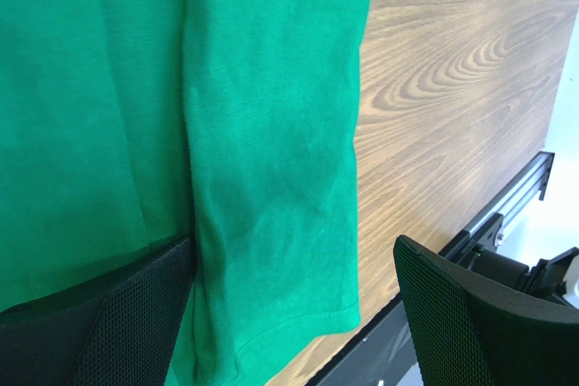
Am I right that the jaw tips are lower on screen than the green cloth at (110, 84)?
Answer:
yes
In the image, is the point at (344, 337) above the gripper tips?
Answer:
no
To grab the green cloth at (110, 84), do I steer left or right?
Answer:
left
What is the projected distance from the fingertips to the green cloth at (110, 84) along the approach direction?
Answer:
1.8 cm
